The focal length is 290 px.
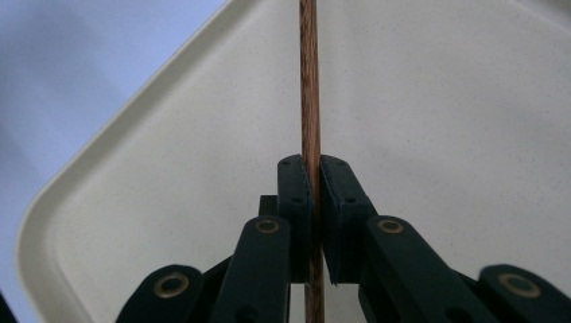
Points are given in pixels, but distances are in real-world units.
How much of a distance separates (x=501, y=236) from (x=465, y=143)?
0.134 feet

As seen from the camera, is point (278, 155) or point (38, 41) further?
point (38, 41)

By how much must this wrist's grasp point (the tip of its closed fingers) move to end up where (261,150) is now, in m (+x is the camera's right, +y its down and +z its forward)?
(-0.020, -0.012, 0.033)

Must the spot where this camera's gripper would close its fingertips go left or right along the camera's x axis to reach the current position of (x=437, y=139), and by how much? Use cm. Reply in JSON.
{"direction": "right", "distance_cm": 6.0}

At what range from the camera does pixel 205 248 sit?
0.458ft

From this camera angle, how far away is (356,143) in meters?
0.138

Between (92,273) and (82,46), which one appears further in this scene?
(82,46)

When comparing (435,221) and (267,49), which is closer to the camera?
(435,221)

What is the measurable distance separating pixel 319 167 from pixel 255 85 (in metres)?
0.076

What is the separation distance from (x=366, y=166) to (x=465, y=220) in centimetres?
4.6

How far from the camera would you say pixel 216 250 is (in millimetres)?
138

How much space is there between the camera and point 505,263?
4.59 inches

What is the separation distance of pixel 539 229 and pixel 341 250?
0.096 m

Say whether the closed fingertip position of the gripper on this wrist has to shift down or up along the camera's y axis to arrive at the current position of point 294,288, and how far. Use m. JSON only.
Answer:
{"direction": "down", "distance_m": 0.041}

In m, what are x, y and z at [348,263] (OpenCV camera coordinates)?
(0.017, 0.027, 0.077)

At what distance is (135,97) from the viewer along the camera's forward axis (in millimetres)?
153

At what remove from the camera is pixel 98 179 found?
0.157m

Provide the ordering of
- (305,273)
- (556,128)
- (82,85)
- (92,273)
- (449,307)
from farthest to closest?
1. (82,85)
2. (92,273)
3. (556,128)
4. (305,273)
5. (449,307)

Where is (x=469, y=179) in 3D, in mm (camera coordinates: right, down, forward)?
(79, 8, 125)

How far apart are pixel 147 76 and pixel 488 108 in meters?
0.177

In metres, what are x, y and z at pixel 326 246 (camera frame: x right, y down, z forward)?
(0.012, 0.025, 0.085)

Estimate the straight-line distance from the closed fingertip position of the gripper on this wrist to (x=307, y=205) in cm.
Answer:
3.5

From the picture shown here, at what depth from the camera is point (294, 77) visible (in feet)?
0.493

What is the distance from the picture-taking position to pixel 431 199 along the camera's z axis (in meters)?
0.127

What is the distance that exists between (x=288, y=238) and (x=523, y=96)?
0.130m

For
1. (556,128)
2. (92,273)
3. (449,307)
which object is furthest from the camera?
(92,273)

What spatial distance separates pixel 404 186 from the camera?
5.11 inches
